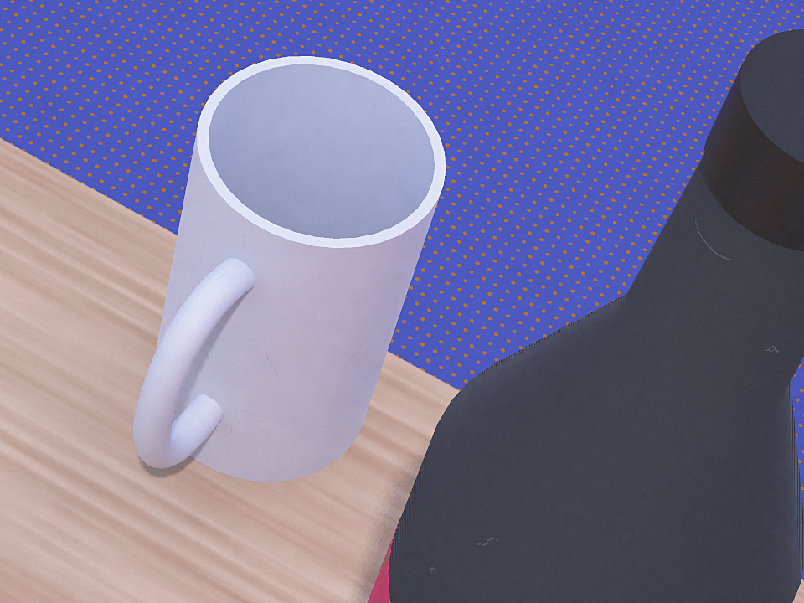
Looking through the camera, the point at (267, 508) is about 60 cm away.
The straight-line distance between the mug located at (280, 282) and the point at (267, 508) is 10 cm.
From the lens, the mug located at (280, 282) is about 53 cm away.
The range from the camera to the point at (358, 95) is 56 cm.
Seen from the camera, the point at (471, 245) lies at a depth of 178 cm.
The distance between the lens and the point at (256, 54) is 187 cm.
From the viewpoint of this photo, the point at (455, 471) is 38 cm away.
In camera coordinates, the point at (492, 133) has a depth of 187 cm.
